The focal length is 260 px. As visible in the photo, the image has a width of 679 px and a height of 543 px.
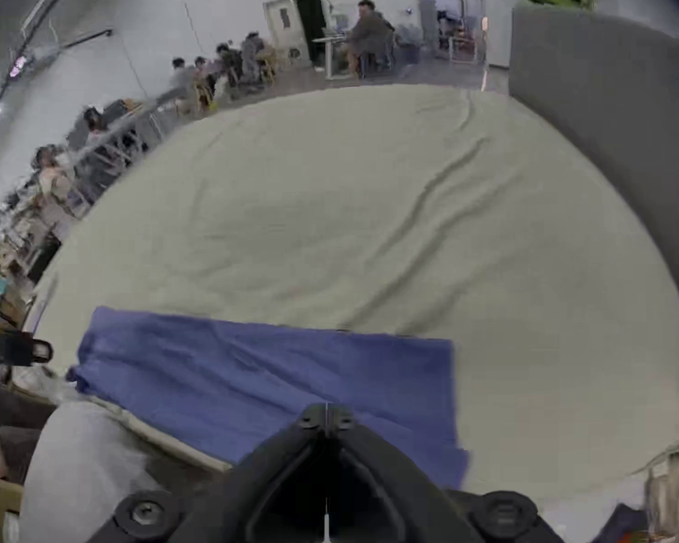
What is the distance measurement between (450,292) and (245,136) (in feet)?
2.707

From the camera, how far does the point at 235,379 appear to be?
0.888 ft

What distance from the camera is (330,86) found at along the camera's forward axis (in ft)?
10.609

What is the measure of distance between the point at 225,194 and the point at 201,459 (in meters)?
0.522

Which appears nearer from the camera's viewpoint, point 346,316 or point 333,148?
point 346,316

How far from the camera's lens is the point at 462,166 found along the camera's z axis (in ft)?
1.595

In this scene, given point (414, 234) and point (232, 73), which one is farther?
point (232, 73)

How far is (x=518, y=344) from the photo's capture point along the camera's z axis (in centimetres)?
25.0

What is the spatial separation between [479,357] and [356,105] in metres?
0.909

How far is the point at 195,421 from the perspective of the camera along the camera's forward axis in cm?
24.1

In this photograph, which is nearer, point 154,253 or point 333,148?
point 154,253

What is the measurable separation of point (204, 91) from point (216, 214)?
5.119 m

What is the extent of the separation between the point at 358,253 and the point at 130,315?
0.404 metres

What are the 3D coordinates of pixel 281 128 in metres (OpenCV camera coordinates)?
(-0.184, -0.477, 0.767)

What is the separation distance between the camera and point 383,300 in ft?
1.032

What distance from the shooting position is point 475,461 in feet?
0.605

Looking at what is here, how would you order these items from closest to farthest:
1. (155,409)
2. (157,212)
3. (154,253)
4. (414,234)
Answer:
1. (155,409)
2. (414,234)
3. (154,253)
4. (157,212)

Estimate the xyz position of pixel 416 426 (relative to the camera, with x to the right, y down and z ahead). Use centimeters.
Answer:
(7.9, 15.1, 21.9)

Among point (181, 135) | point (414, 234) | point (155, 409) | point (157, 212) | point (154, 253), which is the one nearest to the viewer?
point (155, 409)

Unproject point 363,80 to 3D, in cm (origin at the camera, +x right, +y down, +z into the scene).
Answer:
(40.2, -294.1, 329.9)

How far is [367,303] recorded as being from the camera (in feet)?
1.032

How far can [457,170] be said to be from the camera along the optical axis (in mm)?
478

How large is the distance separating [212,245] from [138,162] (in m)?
1.130
